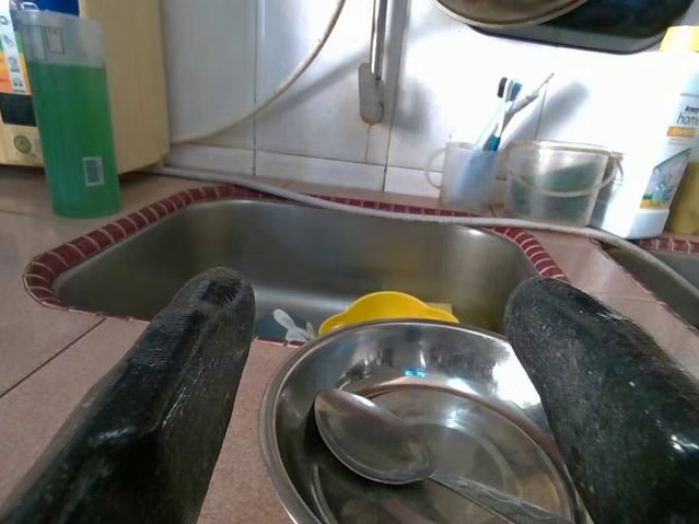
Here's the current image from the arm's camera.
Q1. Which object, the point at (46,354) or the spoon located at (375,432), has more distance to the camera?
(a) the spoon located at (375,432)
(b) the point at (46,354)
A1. b

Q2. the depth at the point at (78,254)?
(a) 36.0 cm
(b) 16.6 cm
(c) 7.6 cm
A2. a

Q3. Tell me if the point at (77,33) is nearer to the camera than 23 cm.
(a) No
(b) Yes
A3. a

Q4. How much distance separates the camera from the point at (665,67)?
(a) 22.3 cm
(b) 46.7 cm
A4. b

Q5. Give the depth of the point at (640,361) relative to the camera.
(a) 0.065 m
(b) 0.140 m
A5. a

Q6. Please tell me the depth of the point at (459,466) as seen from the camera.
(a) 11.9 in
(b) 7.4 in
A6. b

